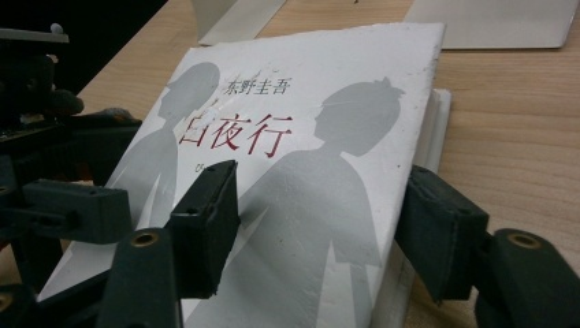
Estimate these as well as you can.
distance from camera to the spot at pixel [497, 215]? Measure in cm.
11.5
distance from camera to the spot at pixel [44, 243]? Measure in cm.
14.8
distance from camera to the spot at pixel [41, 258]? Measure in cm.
14.8
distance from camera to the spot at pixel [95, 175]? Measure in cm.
18.9
